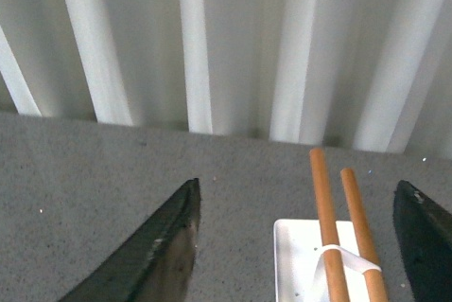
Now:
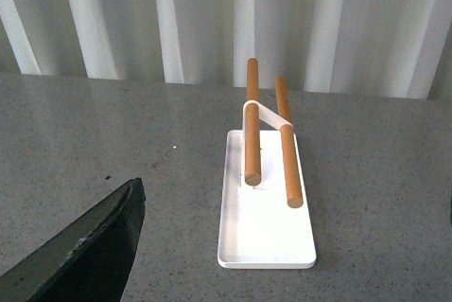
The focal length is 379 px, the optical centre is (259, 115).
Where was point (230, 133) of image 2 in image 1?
[277, 222]
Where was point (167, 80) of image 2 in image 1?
[192, 129]
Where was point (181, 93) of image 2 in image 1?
[210, 150]
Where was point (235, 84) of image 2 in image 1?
[274, 137]
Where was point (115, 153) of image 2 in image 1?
hidden
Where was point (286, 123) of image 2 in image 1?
[372, 268]
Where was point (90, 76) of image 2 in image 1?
[100, 120]
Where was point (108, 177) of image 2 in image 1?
hidden
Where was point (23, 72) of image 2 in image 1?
[20, 112]
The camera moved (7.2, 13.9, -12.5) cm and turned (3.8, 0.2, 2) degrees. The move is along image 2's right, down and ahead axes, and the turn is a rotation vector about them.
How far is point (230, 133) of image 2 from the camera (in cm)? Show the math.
Same point in image 1: (277, 222)
Lens distortion: small
With the camera's turn undone = (277, 222) rotated by (-3.8, -0.2, -2) degrees = (280, 249)
Parallax in y = 249 - 133 = 116 px
Pixels from centre = 249 - 115 = 134 px
Depth = (focal length * move down - pixels from centre * move ahead) / parallax = (379 * 13.9 - 134 * (-12.5)) / 116 = (5268.1 - (-1675)) / 116 = 6943.1 / 116 = 59.9 cm
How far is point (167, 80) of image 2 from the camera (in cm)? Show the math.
Same point in image 1: (192, 129)
Lens distortion: small
With the camera's turn undone = (192, 129) rotated by (-3.8, -0.2, -2) degrees = (191, 157)
Parallax in y = 157 - 80 = 77 px
Pixels from centre = 157 - 115 = 42 px
Depth = (focal length * move down - pixels from centre * move ahead) / parallax = (379 * 13.9 - 42 * (-12.5)) / 77 = (5268.1 - (-525)) / 77 = 5793.1 / 77 = 75.2 cm
